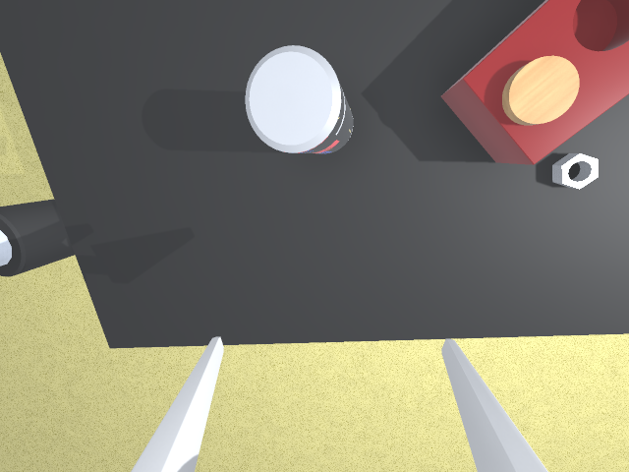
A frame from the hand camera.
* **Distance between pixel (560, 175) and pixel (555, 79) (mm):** 100
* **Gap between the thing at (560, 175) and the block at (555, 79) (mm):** 33
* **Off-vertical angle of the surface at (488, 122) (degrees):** 0
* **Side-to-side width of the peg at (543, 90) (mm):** 39
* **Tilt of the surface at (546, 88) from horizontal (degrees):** 0
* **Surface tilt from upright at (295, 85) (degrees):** 90
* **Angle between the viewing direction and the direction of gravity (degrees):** 18
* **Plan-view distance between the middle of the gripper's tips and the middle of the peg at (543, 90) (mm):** 163
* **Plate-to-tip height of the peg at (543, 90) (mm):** 10
